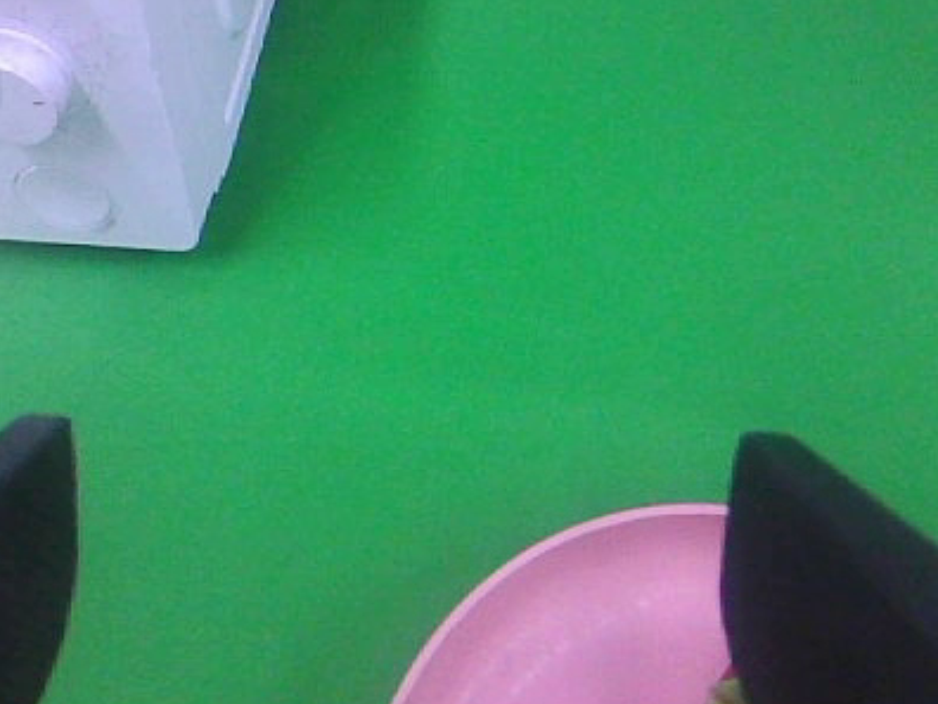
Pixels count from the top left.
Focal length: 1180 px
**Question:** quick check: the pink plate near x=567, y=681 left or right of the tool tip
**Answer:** right

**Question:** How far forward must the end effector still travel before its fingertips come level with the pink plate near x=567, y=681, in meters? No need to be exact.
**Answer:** roughly 0.18 meters

